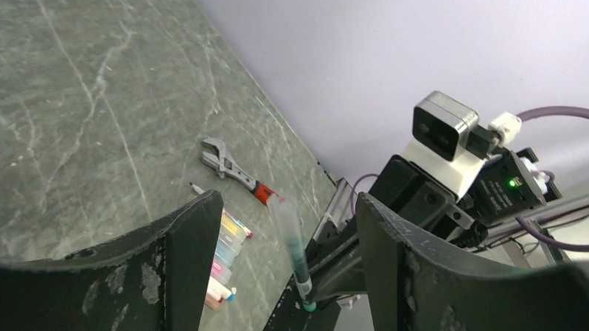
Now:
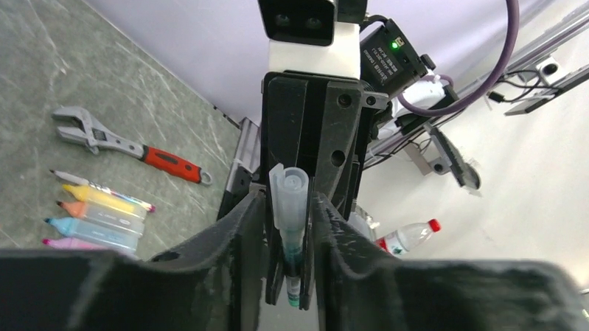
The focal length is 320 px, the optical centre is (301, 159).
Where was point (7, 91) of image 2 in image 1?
[180, 119]
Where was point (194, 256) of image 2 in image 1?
on the gripper
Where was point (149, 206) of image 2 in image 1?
[249, 231]
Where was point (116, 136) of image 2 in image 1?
[239, 168]
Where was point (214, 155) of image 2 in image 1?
[309, 205]
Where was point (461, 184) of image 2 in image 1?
hidden
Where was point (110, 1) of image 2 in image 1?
[258, 65]
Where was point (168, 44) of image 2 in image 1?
[293, 103]
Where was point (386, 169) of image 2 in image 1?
hidden
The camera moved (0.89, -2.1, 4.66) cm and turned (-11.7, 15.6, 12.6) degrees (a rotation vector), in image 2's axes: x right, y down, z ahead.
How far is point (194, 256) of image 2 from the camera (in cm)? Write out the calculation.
Match in image 1: it moves with the camera, so can't triangulate
Depth ≈ 7.4 cm
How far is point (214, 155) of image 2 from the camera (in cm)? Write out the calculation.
Match in image 1: (309, 205)
Lens distortion: small
With the camera's turn undone = (309, 205) rotated by (11.7, -15.6, -12.6) degrees = (224, 147)
Shift in x = 224 − 214 = 10 px
Pixels from centre = 224 − 301 = -77 px
Depth = (focal length × move right − pixels from centre × move ahead) ÷ shift = (320 × 0.89 − (-77) × 4.66) ÷ 10 = (284.8 − (-358.82)) ÷ 10 = 643.62 ÷ 10 = 64.4 cm
